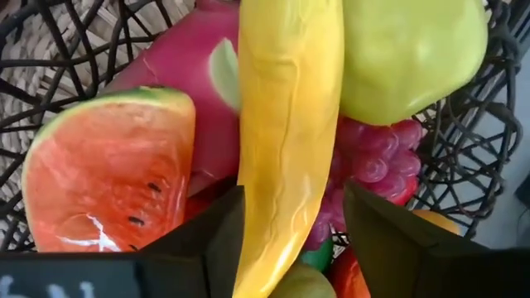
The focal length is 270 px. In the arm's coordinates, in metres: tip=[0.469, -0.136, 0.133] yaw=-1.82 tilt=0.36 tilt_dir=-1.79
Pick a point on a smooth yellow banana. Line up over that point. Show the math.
Smooth yellow banana: pixel (285, 141)
Where the gripper would land: (292, 195)
Gap right in the image ≈ -0.005 m
Gap up in the image ≈ 0.024 m
Image right, in the arm's axes = (cos(yaw), sin(yaw)) = (cos(-1.82), sin(-1.82)) = (-0.247, -0.969)
Image up, in the arm's axes = (-sin(yaw), cos(yaw)) = (0.969, -0.247)
Move = gap right * image right + gap up * image up = -0.005 * (-0.247, -0.969) + 0.024 * (0.969, -0.247) = (0.024, -0.001) m
Goal = tip + move = (0.469, -0.136) + (0.024, -0.001) = (0.493, -0.137) m
Distance to move = sqrt(0.024^2 + (-0.001)^2) = 0.024 m
Lined up to begin with (within 0.02 m)? 0.024 >= 0.02, so no
